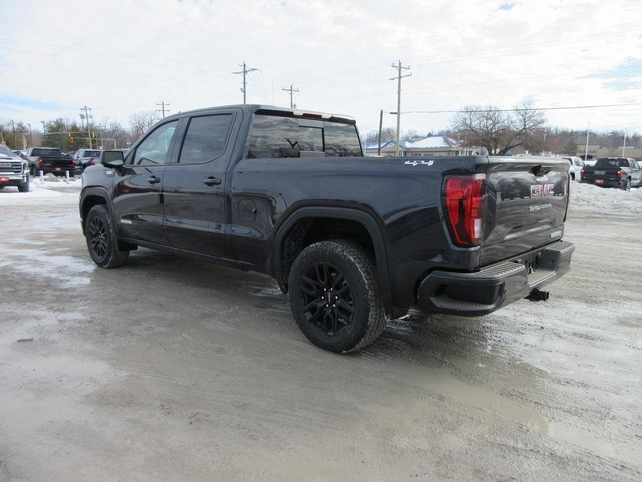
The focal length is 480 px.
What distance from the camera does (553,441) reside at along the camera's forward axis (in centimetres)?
254

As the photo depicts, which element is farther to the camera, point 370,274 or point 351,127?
point 351,127

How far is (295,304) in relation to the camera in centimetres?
378

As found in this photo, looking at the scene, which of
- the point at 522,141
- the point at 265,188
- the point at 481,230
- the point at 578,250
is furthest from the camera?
the point at 522,141

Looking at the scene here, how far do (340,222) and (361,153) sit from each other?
83.7 inches

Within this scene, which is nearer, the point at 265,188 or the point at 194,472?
the point at 194,472

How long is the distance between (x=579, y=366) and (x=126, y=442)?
9.92 feet

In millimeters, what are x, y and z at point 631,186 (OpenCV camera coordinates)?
(16367, -2890, 25094)

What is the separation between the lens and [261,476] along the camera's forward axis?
2277 millimetres

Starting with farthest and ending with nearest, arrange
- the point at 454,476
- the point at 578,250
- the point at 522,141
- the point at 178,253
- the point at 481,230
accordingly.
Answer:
the point at 522,141
the point at 578,250
the point at 178,253
the point at 481,230
the point at 454,476

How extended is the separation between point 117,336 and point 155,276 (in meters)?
2.07

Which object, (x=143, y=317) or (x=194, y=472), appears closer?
(x=194, y=472)

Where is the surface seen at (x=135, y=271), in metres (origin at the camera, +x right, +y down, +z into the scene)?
(-2.41, 0.40, 6.19)

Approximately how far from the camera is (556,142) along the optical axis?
62.7 m

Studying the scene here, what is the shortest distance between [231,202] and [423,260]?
6.40 feet

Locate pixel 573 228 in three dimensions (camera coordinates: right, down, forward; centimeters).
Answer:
(521, -25, 983)

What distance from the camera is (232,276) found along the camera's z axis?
234 inches

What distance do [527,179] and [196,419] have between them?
105 inches

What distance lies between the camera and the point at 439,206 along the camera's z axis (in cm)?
291

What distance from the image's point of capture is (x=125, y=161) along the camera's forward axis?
5664mm

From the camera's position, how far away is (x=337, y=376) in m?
3.28

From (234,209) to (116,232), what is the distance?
2423 mm

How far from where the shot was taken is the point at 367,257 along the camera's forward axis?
11.3 ft
